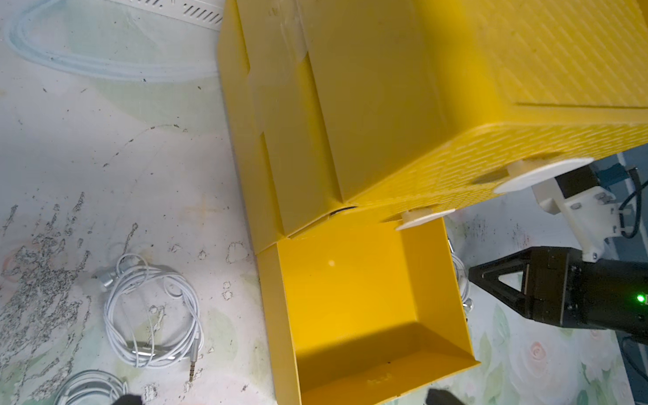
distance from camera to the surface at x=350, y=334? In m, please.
0.300 m
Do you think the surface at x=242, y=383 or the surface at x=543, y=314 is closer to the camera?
the surface at x=242, y=383
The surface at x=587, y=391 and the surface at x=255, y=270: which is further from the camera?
the surface at x=587, y=391
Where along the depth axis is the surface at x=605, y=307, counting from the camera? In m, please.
0.266 m
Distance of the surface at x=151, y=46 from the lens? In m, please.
0.282 m
